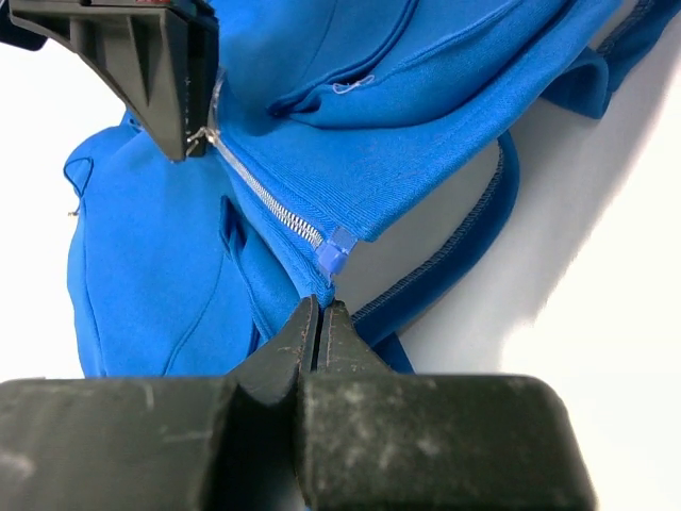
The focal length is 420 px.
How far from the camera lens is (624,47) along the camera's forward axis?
0.206m

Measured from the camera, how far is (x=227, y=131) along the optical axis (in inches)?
9.88

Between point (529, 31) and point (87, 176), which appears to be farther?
point (87, 176)

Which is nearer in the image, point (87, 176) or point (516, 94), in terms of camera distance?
point (516, 94)

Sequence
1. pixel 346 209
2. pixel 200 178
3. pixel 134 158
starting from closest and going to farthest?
pixel 346 209 < pixel 200 178 < pixel 134 158

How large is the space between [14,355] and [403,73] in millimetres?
674

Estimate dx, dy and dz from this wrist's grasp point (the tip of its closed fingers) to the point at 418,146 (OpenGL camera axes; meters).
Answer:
(0.037, 0.063, -0.021)

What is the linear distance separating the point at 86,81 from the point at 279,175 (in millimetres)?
630

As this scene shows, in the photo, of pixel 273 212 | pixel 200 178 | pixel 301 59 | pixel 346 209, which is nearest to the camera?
pixel 346 209

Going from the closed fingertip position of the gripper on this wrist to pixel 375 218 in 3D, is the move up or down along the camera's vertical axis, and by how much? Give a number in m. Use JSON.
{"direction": "up", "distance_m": 0.031}

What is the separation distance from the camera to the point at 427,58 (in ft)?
0.565

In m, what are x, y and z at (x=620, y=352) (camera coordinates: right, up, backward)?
(0.125, -0.044, -0.186)

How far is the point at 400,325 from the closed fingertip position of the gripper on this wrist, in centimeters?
9.7

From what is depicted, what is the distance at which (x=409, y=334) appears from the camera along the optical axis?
0.830 ft

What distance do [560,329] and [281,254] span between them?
14.1cm

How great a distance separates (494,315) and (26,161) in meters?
0.667

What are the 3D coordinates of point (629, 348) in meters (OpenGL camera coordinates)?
(0.127, -0.041, -0.185)

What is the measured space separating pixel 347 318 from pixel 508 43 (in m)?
0.129

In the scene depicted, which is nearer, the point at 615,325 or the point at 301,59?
the point at 615,325

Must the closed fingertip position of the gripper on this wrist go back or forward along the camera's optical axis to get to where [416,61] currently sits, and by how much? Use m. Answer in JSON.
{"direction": "forward", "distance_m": 0.025}

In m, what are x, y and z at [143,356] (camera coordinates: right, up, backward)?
(-0.175, -0.087, -0.360)

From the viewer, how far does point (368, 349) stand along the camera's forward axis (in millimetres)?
97

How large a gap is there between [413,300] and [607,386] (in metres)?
0.100

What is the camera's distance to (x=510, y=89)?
160 mm

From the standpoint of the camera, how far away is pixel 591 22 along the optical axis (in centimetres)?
16.1

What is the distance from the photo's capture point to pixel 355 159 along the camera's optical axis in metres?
0.183

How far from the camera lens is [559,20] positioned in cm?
16.6
